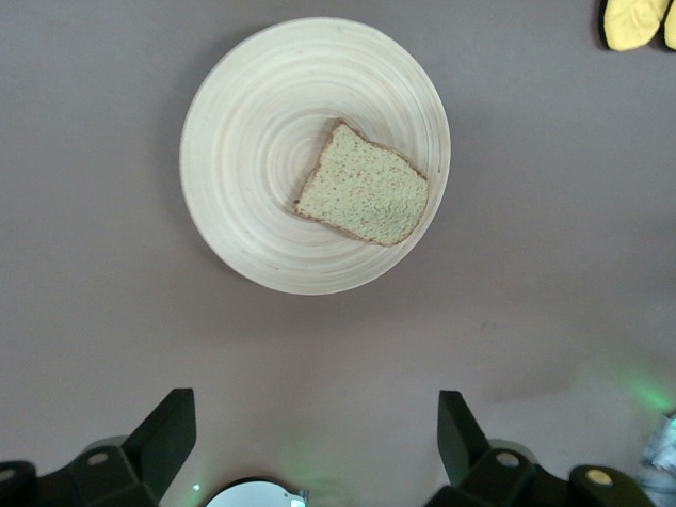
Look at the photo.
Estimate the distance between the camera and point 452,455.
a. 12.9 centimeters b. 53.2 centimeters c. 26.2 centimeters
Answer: a. 12.9 centimeters
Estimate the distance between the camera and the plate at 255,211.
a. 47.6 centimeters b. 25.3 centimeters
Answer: a. 47.6 centimeters
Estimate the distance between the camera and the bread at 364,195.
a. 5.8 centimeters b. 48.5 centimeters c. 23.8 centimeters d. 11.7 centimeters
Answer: b. 48.5 centimeters
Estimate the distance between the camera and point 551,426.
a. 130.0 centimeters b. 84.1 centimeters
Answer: b. 84.1 centimeters
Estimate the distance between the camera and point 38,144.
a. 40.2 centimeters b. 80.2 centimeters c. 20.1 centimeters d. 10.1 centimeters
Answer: a. 40.2 centimeters
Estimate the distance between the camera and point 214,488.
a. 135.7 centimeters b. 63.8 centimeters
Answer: b. 63.8 centimeters
